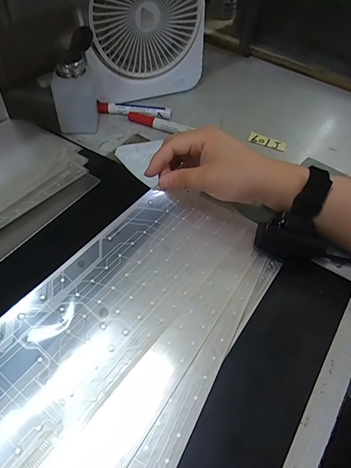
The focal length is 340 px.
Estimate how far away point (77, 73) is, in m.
0.450
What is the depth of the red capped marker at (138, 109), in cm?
53.4
